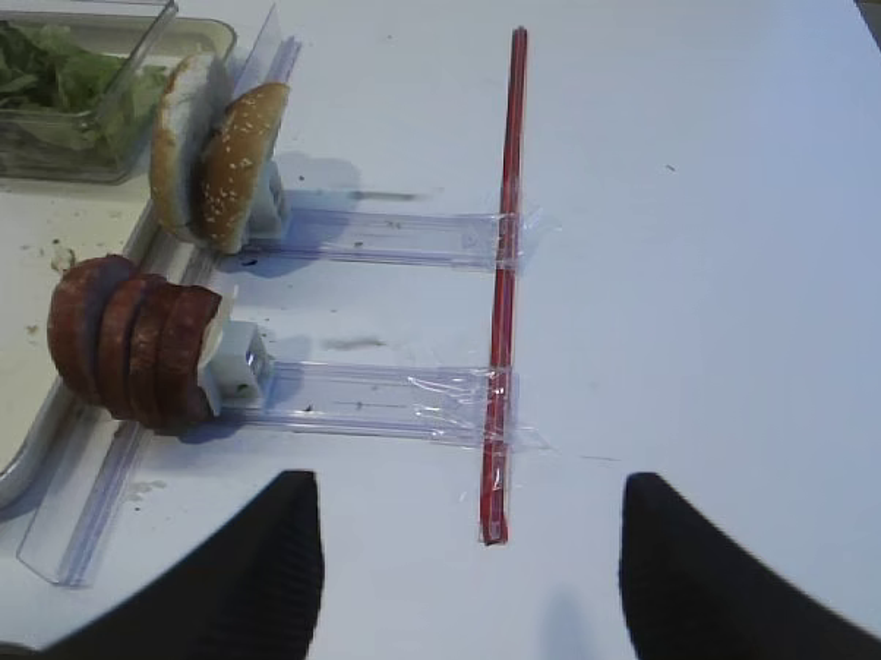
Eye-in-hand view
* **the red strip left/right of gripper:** Right.
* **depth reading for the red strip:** 15.2 inches.
